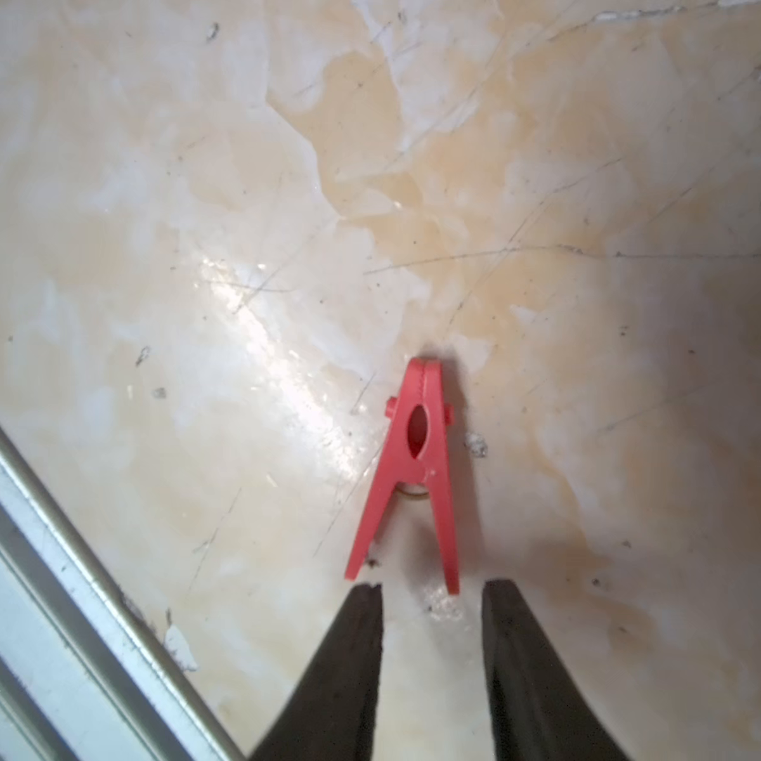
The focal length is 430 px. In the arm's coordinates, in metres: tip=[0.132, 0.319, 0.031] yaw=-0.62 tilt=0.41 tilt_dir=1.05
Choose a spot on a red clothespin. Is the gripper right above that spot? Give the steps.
Red clothespin: pixel (413, 461)
Where the gripper would land: (430, 568)
Offset right in the picture ≈ -0.003 m
Offset up in the picture ≈ 0.031 m
Picture right, in the arm's axes = (cos(yaw), sin(yaw)) = (cos(-0.62), sin(-0.62)) = (0.814, -0.581)
Picture up, in the arm's axes = (-sin(yaw), cos(yaw)) = (0.581, 0.814)
Move = offset right · picture right + offset up · picture up = -0.003 · (0.814, -0.581) + 0.031 · (0.581, 0.814) = (0.016, 0.027) m
Target = tip + move = (0.132, 0.319) + (0.016, 0.027) = (0.148, 0.346) m
Length of the move = √(0.016² + 0.027²) = 0.031 m
Lined up (within 0.02 m)? 0.031 ≥ 0.02, so no
